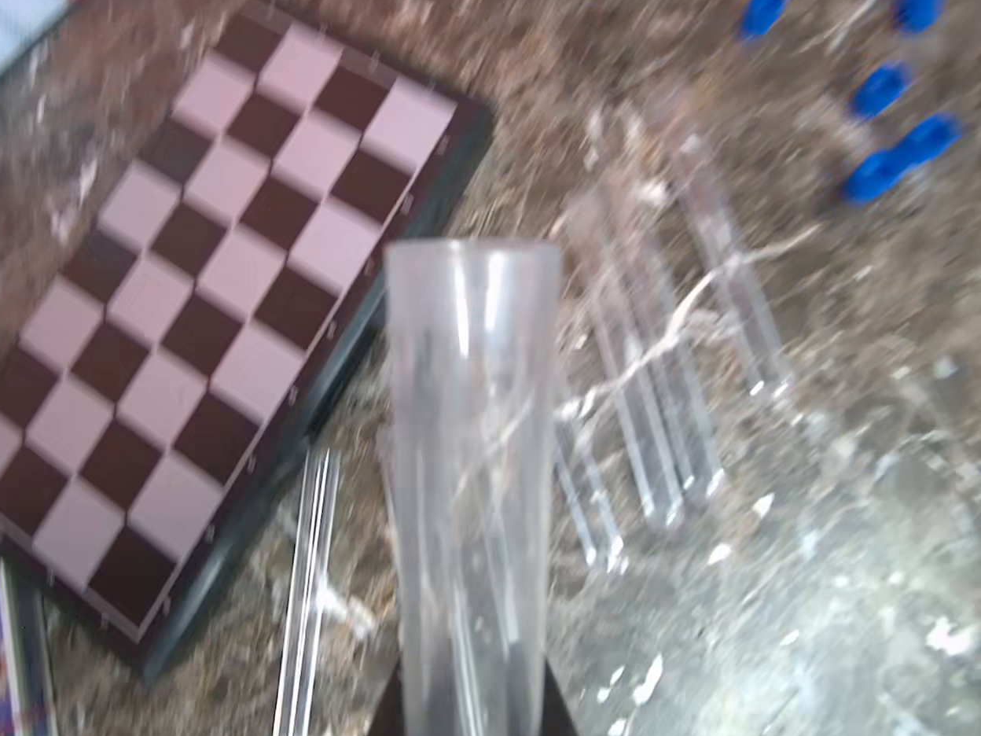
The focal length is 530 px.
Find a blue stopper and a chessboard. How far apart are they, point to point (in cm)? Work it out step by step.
Blue stopper: pixel (888, 80), depth ≈ 24.1 cm
Chessboard: pixel (118, 457), depth ≈ 23.3 cm
Offset in the image plane ≈ 38.2 cm
Depth offset = 24.1 − 23.3 = 0.8 cm
Straight-line distance = √(offset in the image plane² + depth offset²) = √(38.2² + 0.8²) = 38.2 cm
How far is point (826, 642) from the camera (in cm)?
21.9
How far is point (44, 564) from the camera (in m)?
0.23
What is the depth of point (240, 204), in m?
0.25
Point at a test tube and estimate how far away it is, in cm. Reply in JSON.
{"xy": [322, 470], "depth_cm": 25.2}
